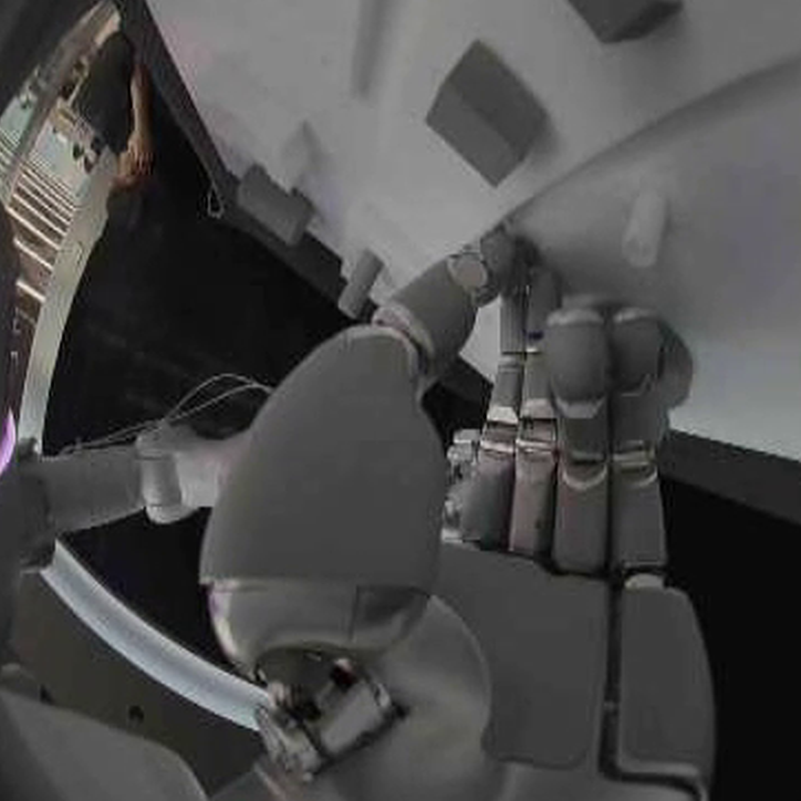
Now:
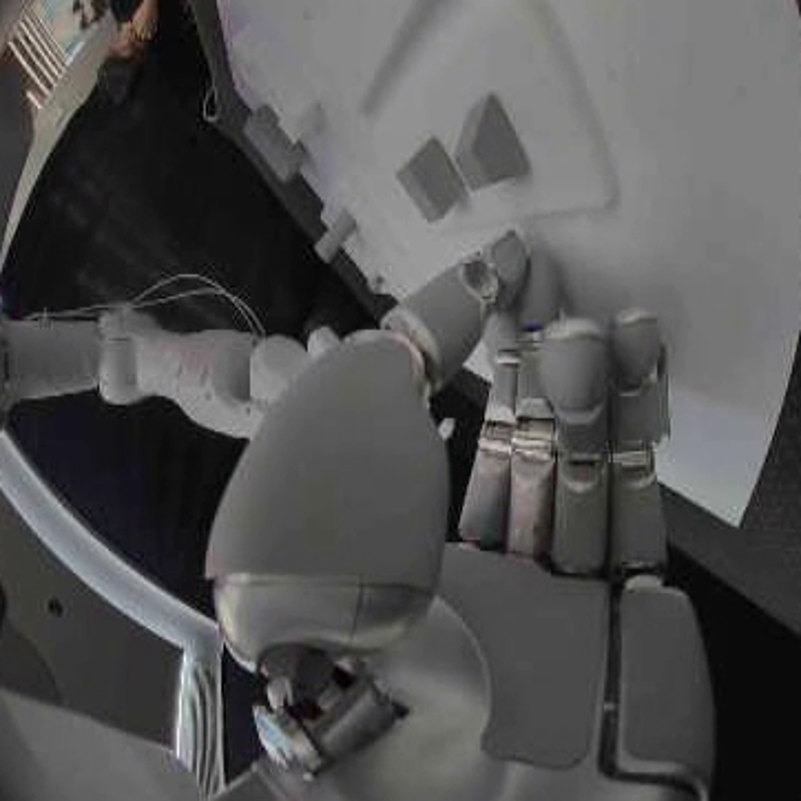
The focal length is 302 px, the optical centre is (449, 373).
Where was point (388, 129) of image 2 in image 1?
[396, 104]
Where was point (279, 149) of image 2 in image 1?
[279, 208]
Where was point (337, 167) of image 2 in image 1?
[345, 202]
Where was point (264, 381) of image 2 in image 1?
hidden
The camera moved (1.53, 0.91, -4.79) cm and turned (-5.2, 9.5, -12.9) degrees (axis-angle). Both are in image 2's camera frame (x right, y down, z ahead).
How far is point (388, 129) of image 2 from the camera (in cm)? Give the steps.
Match in image 1: (396, 104)
Lens distortion: too large to triangulate
Estimated depth ~ 12.4 cm
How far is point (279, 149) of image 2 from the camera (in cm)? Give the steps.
Match in image 1: (279, 208)
Lens distortion: too large to triangulate
Estimated depth ~ 20.7 cm
